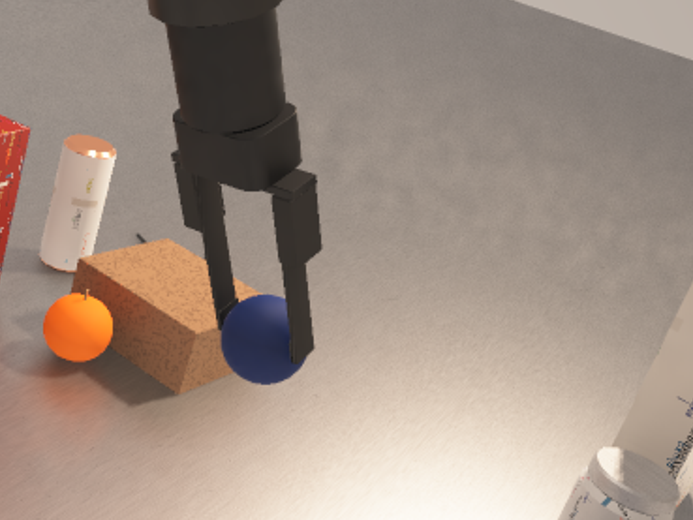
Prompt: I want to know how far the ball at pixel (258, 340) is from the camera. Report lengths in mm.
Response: 627 millimetres

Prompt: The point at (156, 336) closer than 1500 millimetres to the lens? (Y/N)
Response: Y

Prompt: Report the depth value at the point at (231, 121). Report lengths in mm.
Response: 533 millimetres

